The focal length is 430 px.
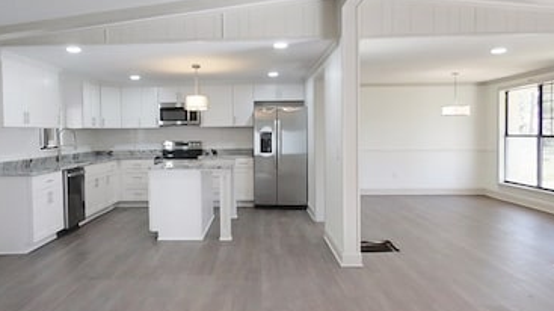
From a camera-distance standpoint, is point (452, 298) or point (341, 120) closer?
point (452, 298)

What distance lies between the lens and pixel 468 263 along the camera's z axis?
4657 mm

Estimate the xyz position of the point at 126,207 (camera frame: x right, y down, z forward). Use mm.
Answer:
(-2781, 950, 7645)

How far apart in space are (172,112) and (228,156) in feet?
4.28

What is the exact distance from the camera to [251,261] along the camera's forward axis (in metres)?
4.55

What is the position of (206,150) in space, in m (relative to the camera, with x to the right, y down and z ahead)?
(-1.42, -0.11, 8.36)

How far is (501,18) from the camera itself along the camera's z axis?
472 centimetres

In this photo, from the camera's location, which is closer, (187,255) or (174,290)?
(174,290)

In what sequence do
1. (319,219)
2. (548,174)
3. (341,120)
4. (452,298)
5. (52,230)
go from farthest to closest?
(548,174) > (319,219) > (52,230) > (341,120) > (452,298)

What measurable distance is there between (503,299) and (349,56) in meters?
2.50

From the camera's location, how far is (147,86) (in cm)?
782

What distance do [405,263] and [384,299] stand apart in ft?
3.48

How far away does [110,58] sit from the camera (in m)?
5.18

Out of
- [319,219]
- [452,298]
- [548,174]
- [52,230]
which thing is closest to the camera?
[452,298]

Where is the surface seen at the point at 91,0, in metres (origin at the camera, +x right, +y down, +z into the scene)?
(-1.63, -1.35, 3.58)

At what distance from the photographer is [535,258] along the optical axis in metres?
4.85

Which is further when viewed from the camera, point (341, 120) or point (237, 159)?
point (237, 159)

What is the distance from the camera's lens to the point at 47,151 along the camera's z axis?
6272mm

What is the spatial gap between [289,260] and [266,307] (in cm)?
122

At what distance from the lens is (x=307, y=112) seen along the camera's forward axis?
7419 mm

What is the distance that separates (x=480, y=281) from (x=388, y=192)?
5210mm

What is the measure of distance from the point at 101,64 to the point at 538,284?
214 inches

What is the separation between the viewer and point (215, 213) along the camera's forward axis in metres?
7.00
